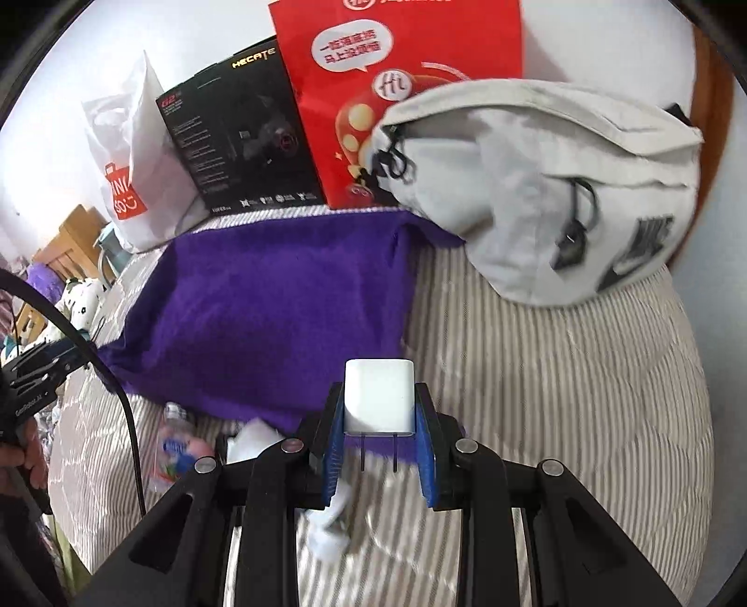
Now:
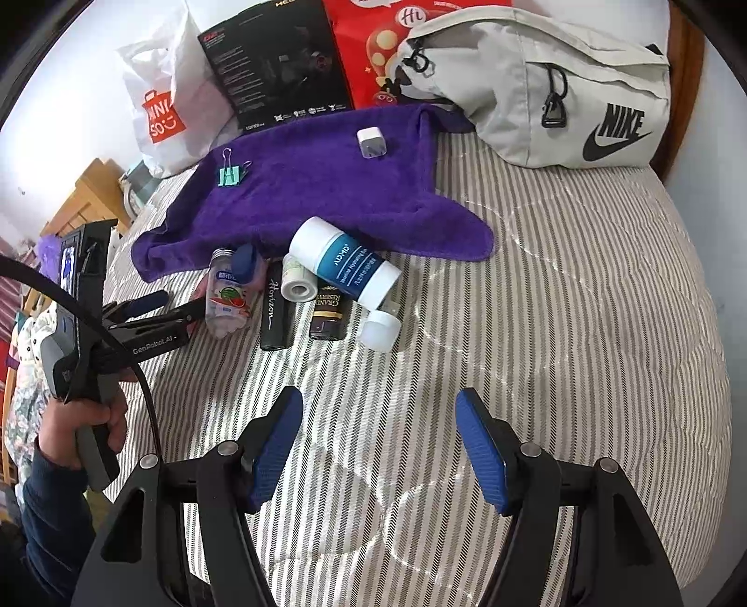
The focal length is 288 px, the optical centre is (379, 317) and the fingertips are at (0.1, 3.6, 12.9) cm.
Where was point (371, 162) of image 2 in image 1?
[336, 298]
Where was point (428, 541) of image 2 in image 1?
out of view
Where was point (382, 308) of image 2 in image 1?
[329, 530]
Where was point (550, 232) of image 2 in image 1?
[539, 412]
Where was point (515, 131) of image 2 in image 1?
[516, 271]
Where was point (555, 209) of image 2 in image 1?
[551, 372]
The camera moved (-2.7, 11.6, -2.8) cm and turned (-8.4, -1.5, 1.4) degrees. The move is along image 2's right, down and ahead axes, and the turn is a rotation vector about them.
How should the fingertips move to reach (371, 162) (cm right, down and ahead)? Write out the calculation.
Match in image 1: (336, 298)
Lens distortion: too large to triangulate
Depth by eye ≈ 28.5 cm
Right of the camera ≈ -0.9 cm
Down from the camera ≈ -17.2 cm
Offset = (right, down, depth) - fingertips = (-0.9, -17.2, 28.5) - (0.1, 3.6, 12.9) = (-1.0, -20.8, 15.6) cm
Between the fingers? no
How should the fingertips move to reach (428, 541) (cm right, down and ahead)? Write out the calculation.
Match in image 1: out of view, so can't triangulate
Depth by eye ≈ 13.8 cm
Right of the camera ≈ 3.1 cm
Down from the camera ≈ 14.0 cm
Offset = (right, down, depth) - fingertips = (3.1, 14.0, 13.8) - (0.1, 3.6, 12.9) = (3.0, 10.4, 0.9) cm
Between the fingers? no
